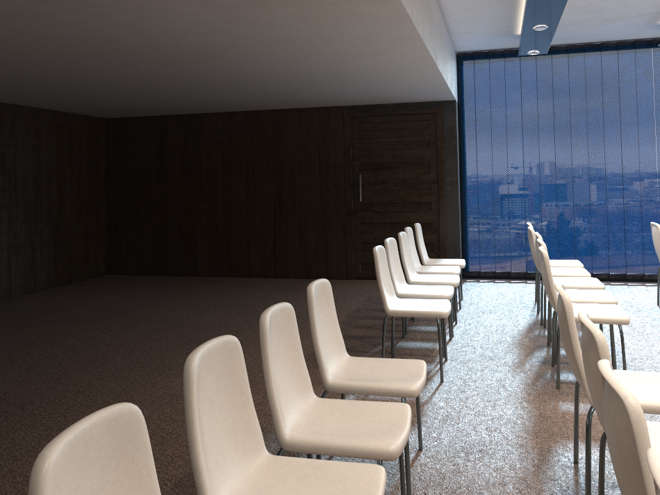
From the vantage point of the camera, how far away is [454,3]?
19.0ft

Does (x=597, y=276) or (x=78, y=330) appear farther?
(x=597, y=276)

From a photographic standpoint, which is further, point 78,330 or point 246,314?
point 246,314

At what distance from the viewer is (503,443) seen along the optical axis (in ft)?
11.0

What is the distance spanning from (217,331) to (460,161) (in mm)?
4307

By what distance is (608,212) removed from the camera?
7898 mm

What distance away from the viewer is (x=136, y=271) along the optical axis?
961 centimetres

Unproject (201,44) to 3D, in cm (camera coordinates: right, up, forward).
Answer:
(-99, 154, 449)

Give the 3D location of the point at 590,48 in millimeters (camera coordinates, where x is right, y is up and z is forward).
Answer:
(3445, 2616, 7714)

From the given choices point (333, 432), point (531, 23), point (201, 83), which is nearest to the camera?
point (333, 432)

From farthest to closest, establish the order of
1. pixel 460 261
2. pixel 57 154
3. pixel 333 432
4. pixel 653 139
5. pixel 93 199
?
pixel 93 199 > pixel 57 154 > pixel 653 139 > pixel 460 261 > pixel 333 432

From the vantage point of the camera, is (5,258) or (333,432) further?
(5,258)

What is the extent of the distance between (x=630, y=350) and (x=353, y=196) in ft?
14.5

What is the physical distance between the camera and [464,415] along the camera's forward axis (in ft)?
12.3

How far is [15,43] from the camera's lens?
4.36 metres

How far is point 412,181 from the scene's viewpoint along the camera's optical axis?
8.37 meters

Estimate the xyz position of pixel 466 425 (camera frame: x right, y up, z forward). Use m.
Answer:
(0.77, -0.99, 3.61)

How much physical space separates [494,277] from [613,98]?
2862 mm

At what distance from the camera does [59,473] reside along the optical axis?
4.15ft

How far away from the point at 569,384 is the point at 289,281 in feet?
16.4

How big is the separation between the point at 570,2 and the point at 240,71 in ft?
11.1

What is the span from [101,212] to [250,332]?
4.80 metres

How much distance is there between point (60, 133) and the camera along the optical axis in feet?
28.0
